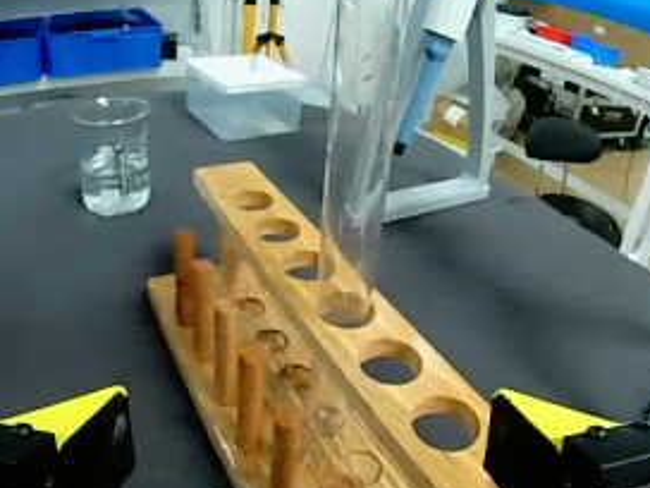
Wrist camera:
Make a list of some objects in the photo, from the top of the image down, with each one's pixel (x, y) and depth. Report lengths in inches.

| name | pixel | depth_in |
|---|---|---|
| blue plastic bin | [101, 41] | 59.7 |
| white storage bin | [235, 96] | 20.7 |
| glass beaker | [113, 139] | 14.0 |
| black stool | [550, 139] | 56.1 |

